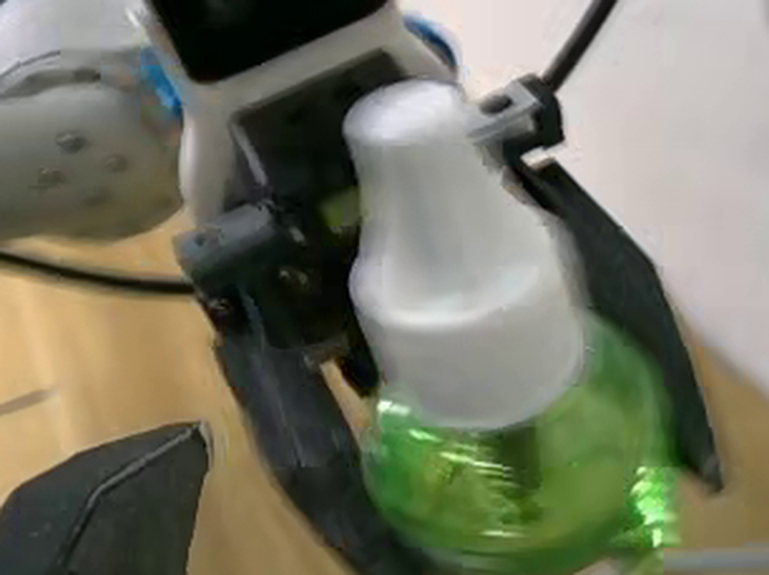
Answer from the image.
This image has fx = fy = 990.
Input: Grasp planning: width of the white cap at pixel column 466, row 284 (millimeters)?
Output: ~29 millimetres
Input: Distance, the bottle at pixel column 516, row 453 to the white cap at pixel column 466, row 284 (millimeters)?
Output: ~27 millimetres
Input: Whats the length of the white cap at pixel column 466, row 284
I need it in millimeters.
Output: ~48 millimetres
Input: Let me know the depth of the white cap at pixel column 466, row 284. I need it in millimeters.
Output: ~127 millimetres
